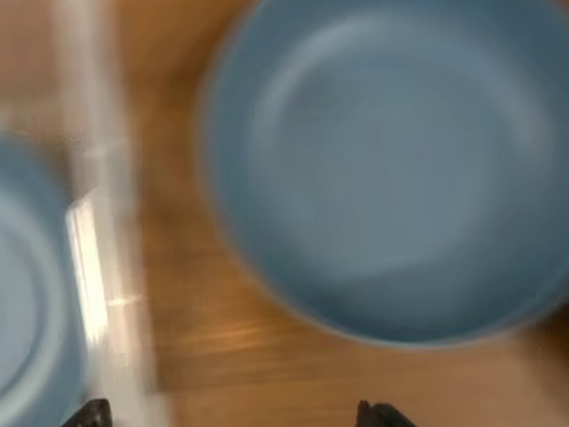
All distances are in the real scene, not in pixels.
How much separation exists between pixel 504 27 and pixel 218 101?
0.536 ft

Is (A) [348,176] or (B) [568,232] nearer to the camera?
(B) [568,232]

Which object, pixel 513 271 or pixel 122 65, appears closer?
pixel 513 271

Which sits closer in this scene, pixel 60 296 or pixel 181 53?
pixel 60 296

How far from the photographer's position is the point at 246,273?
32.2 centimetres

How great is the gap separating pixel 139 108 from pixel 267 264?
121 mm

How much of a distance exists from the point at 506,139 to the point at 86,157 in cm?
24.1

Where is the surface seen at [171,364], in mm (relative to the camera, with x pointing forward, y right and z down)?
(314, -64, 84)

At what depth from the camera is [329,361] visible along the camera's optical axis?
31.8 centimetres

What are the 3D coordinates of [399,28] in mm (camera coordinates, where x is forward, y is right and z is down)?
(337, 66, -108)

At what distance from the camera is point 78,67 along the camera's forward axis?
0.335 metres

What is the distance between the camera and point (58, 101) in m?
0.331

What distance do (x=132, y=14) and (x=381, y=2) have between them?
5.82 inches

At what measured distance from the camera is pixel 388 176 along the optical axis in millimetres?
332

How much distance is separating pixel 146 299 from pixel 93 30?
0.165 meters

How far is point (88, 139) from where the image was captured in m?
0.328

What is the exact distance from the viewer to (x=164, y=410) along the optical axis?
0.311m

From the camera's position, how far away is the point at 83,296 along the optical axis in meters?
0.316

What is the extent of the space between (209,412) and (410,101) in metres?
0.211

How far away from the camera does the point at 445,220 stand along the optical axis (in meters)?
0.331

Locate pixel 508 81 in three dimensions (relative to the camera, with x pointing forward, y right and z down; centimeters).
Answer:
(33.1, 12.6, -7.5)
